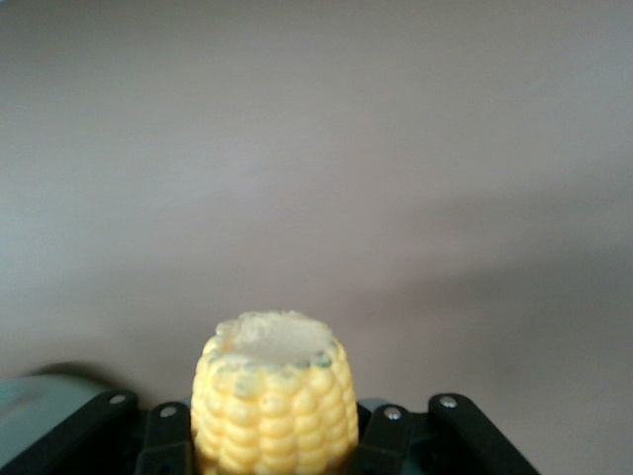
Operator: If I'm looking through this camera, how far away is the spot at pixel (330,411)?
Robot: ~10.1 cm
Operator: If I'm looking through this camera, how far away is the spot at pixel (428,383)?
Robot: ~34.1 cm
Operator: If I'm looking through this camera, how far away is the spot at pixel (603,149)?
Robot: ~28.6 cm
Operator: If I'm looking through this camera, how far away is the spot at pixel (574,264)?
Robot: ~30.2 cm
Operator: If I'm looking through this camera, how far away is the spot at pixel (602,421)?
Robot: ~31.9 cm
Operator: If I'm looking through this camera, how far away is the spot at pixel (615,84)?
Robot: ~27.8 cm
